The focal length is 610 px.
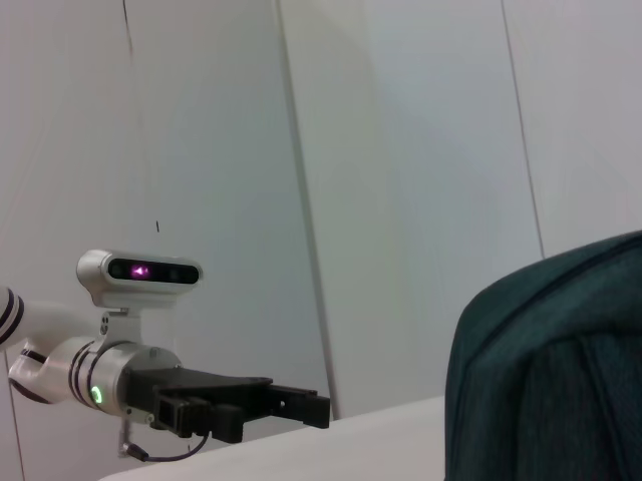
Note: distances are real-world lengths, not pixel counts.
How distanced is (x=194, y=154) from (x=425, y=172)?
2.162 feet

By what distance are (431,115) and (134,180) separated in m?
0.752

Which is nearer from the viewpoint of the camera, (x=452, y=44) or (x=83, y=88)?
(x=452, y=44)

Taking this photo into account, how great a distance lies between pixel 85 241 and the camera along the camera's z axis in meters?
1.356

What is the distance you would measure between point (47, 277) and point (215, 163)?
44.4cm

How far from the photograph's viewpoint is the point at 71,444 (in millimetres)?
1317

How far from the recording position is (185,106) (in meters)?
1.434

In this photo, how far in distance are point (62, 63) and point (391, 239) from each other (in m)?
0.850

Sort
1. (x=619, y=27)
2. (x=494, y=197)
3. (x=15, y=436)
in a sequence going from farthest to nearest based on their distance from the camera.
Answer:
1. (x=15, y=436)
2. (x=494, y=197)
3. (x=619, y=27)

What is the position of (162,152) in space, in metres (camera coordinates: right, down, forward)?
(-0.384, -0.208, 1.412)

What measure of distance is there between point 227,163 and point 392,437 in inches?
35.68

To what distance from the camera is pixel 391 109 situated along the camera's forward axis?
104.9cm

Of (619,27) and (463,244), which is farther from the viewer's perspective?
(463,244)

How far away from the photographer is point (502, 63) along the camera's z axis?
0.785 m

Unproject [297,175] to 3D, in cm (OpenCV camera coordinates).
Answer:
(-7.5, -16.4, 148.8)

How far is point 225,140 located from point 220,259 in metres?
0.283

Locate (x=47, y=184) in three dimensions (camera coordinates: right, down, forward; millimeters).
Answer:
(-614, -127, 1343)

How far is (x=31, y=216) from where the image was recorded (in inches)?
52.35

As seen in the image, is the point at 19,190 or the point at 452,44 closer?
the point at 452,44

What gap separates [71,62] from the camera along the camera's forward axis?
137.3 centimetres

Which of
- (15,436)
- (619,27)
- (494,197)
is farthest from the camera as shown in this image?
(15,436)

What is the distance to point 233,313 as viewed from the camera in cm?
142.7

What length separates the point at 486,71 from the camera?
81.5 cm
